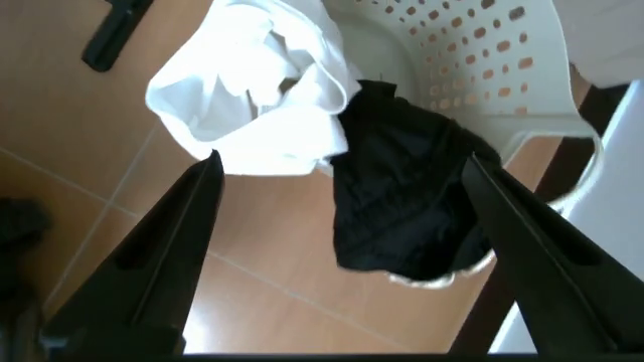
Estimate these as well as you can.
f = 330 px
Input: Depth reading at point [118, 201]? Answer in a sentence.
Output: That's 617 mm.
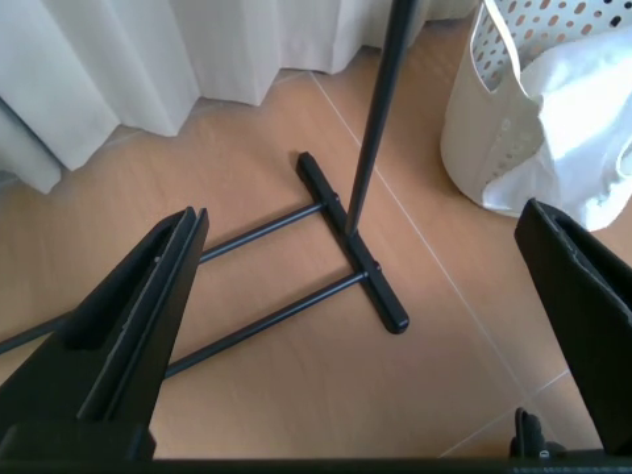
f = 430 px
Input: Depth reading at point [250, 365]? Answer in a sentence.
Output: That's 742 mm.
